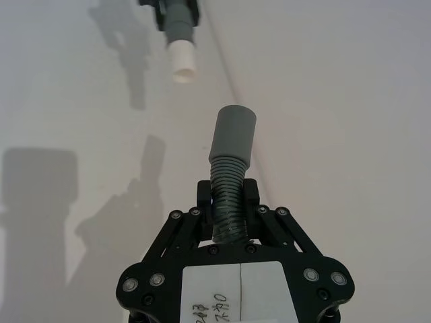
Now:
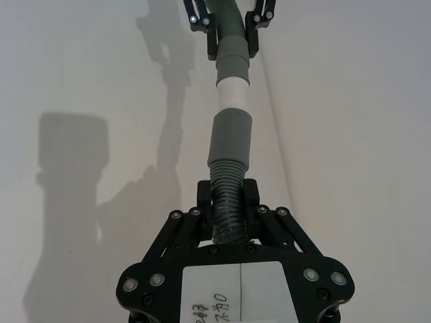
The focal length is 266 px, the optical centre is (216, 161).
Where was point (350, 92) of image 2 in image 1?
[273, 63]
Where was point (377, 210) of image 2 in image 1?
[314, 163]
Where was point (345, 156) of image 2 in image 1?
[280, 121]
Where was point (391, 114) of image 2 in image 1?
[309, 75]
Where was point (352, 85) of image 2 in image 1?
[273, 57]
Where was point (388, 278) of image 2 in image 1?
[333, 219]
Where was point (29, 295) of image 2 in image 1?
out of view
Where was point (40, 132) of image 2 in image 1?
out of view
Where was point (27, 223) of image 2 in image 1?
out of view
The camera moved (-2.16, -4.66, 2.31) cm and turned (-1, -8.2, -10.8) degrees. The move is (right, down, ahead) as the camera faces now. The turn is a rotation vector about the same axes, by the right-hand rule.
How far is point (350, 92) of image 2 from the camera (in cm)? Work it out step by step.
In image 1: (273, 63)
Lens distortion: small
With the camera's turn undone = (273, 63) rotated by (1, 8.2, 10.8) degrees = (334, 70)
Shift in y = 70 - 92 = -22 px
Pixels from centre = 70 - 161 = -91 px
Depth = (focal length * move down - pixels from centre * move ahead) / shift = (266 * (-4.66) - (-91) * 2.31) / (-22) = (-1239.56 - (-210.21)) / (-22) = -1029.35 / (-22) = 46.8 cm
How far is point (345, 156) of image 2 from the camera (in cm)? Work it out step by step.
In image 1: (280, 121)
Lens distortion: small
With the camera's turn undone = (280, 121) rotated by (1, 8.2, 10.8) degrees = (329, 131)
Shift in y = 131 - 156 = -25 px
Pixels from centre = 131 - 161 = -30 px
Depth = (focal length * move down - pixels from centre * move ahead) / shift = (266 * (-4.66) - (-30) * 2.31) / (-25) = (-1239.56 - (-69.3)) / (-25) = -1170.26 / (-25) = 46.8 cm
